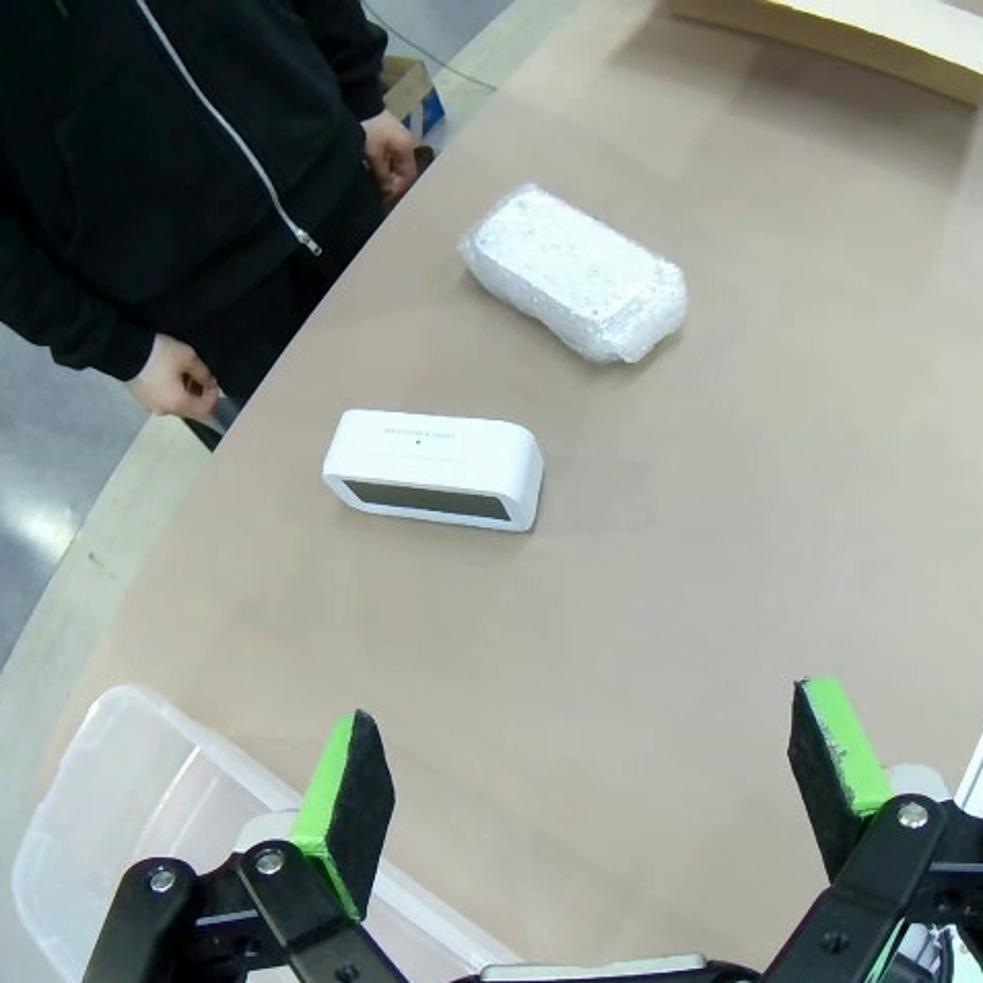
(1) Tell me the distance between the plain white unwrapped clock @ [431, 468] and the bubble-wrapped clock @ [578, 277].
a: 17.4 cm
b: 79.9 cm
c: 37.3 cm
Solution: a
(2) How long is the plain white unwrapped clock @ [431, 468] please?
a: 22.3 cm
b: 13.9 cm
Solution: b
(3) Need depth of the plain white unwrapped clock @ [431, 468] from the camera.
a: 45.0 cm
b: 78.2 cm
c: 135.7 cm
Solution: a
